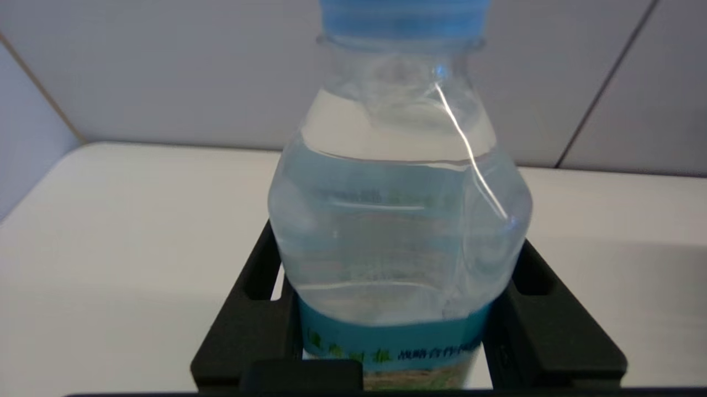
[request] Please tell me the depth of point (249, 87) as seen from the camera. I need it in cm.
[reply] 25.6
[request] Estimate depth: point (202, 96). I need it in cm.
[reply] 26.4
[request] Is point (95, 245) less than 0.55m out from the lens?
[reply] yes
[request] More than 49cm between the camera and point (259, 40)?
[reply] no
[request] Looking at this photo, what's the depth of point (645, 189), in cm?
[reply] 28.1
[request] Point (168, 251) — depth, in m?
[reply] 0.238
